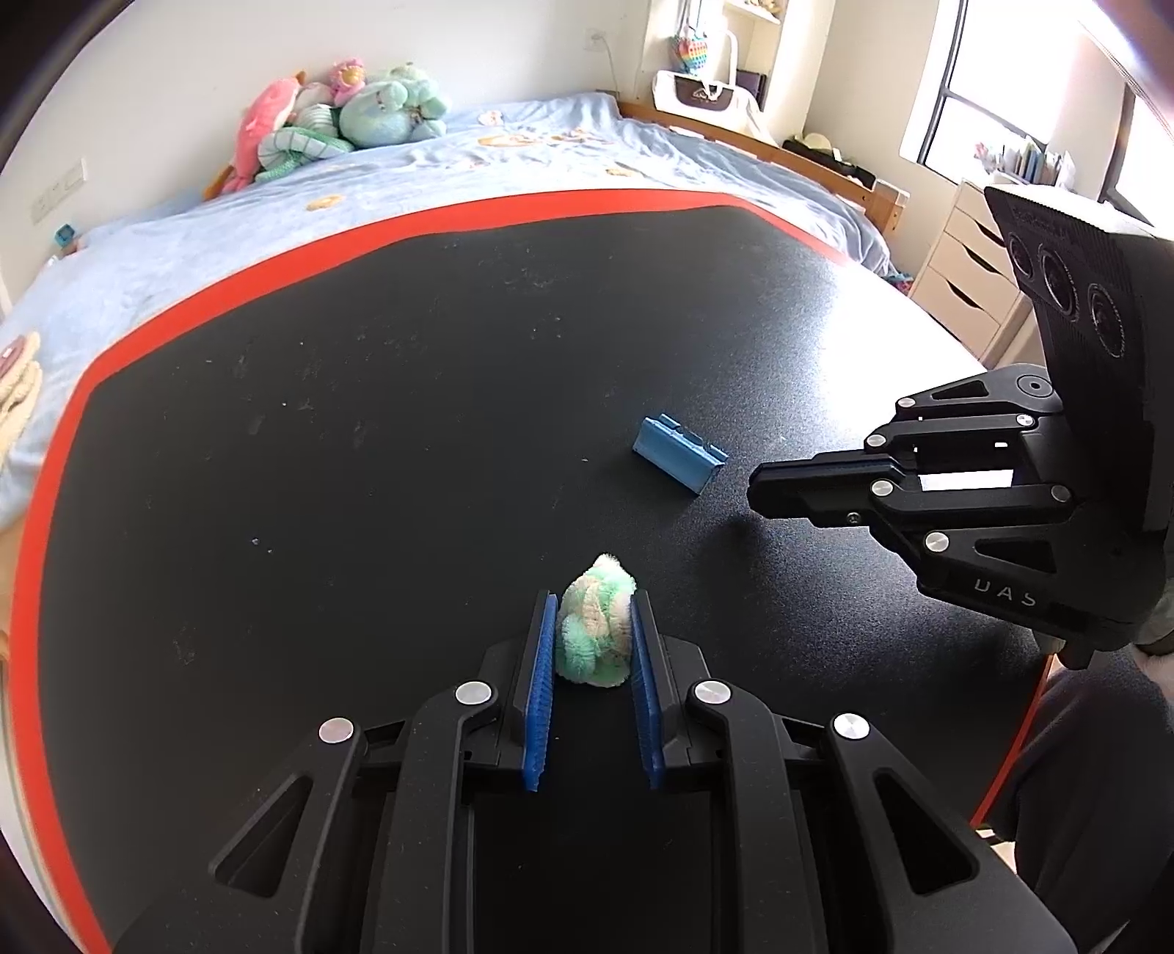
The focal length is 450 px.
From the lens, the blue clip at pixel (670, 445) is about 161 mm away.
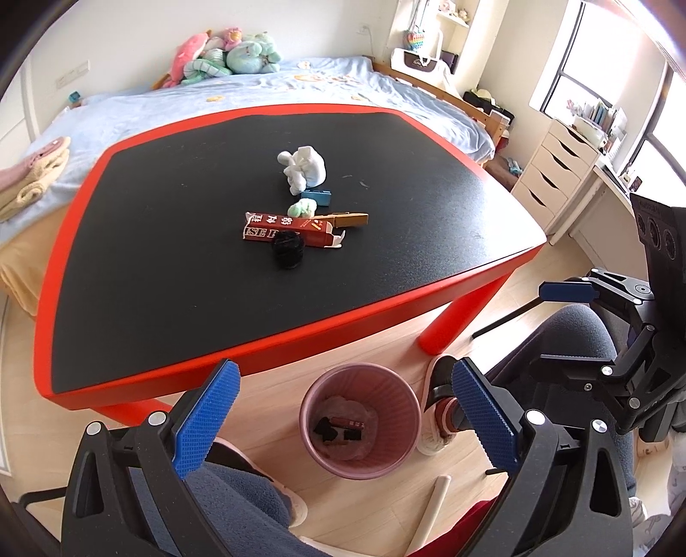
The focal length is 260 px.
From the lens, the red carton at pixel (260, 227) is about 223 mm away.
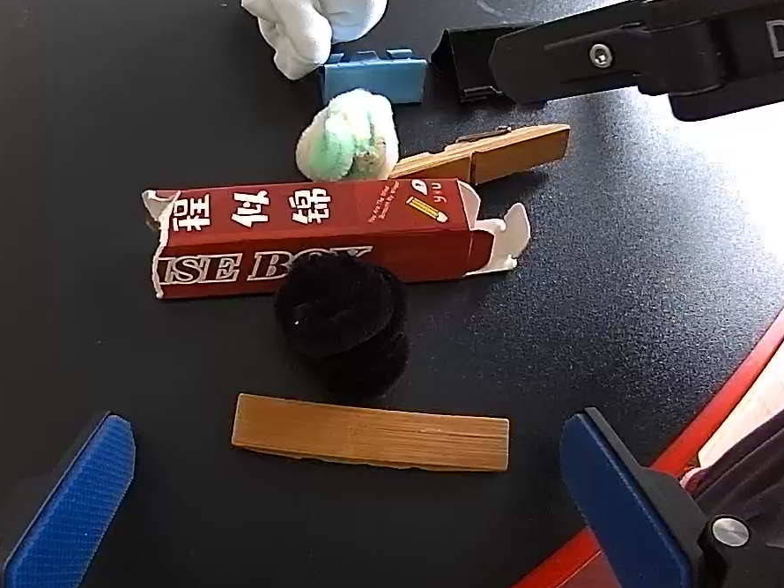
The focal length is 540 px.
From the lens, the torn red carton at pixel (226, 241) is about 120 mm away.
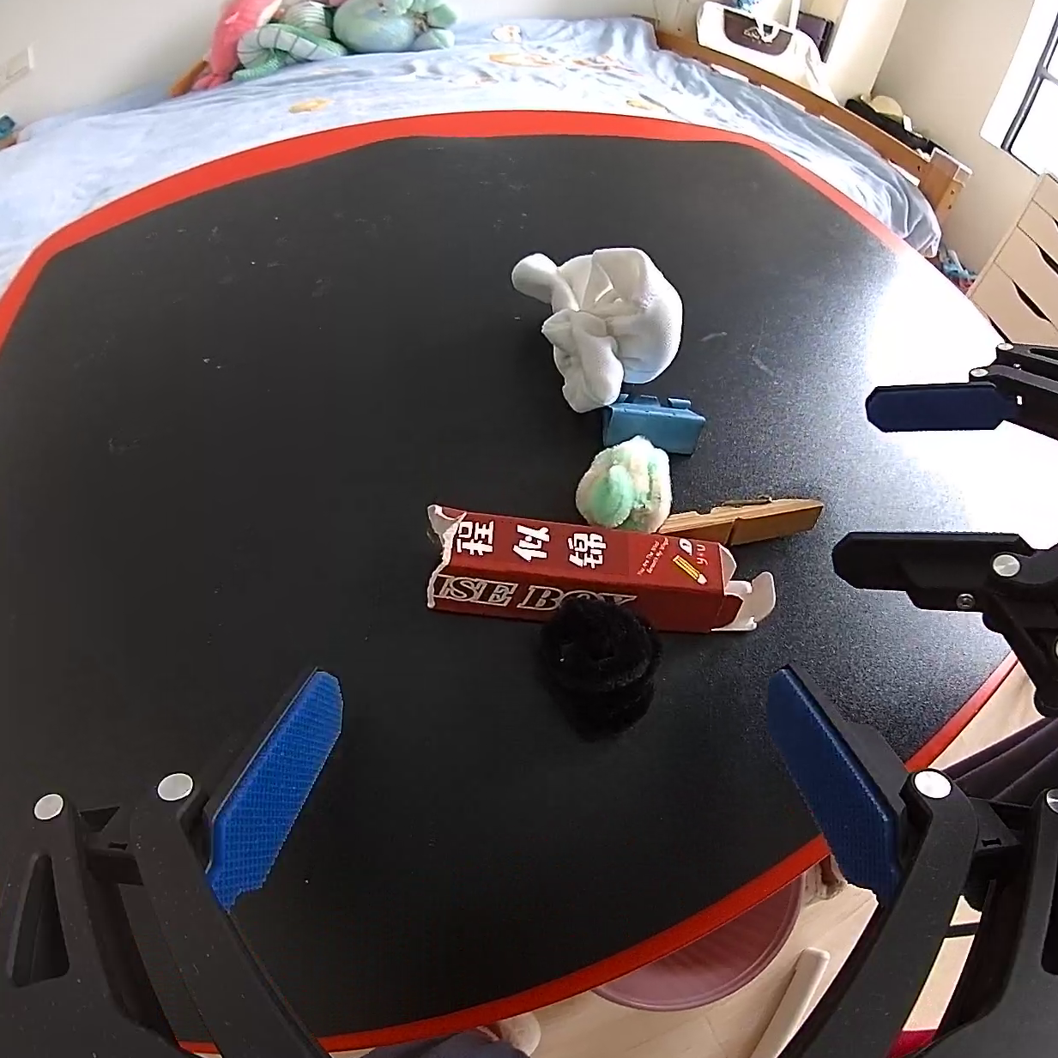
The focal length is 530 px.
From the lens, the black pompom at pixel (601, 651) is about 120 mm away.
